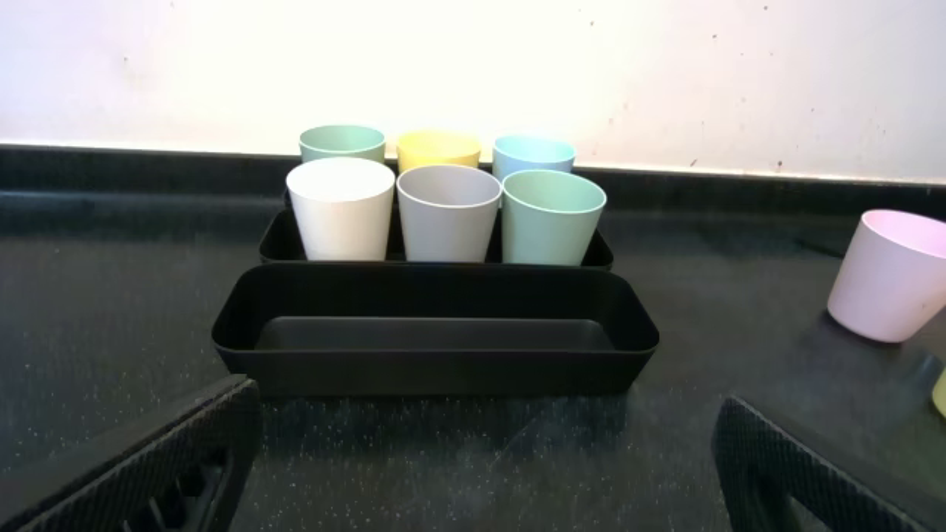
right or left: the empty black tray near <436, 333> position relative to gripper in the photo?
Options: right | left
left
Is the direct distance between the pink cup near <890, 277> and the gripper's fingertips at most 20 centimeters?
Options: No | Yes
No
